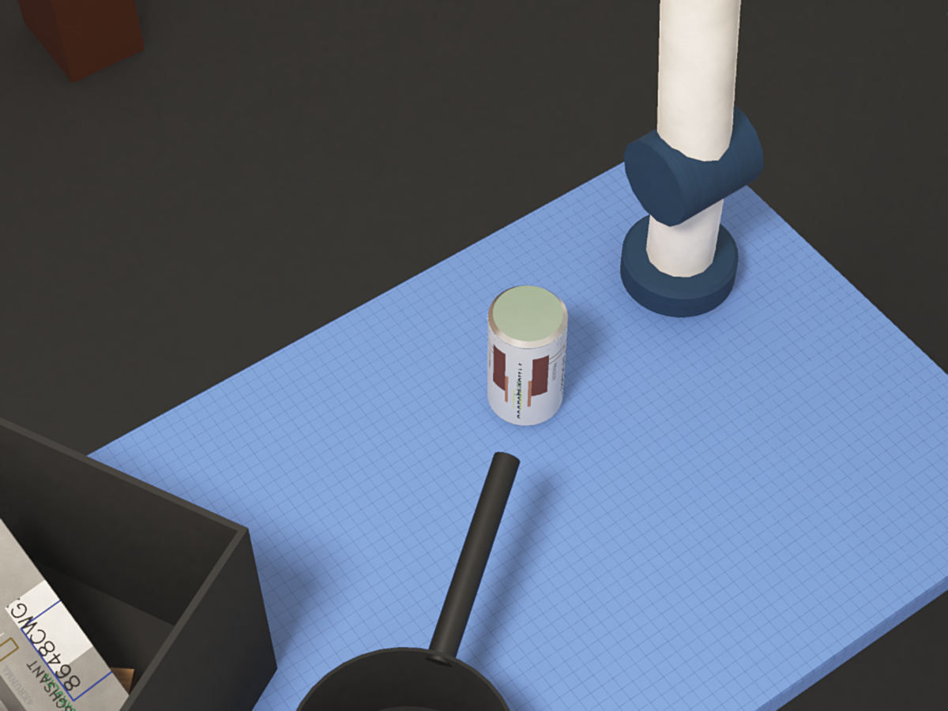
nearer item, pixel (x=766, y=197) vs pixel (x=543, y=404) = Pixel (x=543, y=404)
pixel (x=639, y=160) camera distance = 1.50 m
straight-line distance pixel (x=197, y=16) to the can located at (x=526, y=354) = 1.87 m
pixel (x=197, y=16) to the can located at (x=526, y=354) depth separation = 1.69 m
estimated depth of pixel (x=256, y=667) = 1.36 m
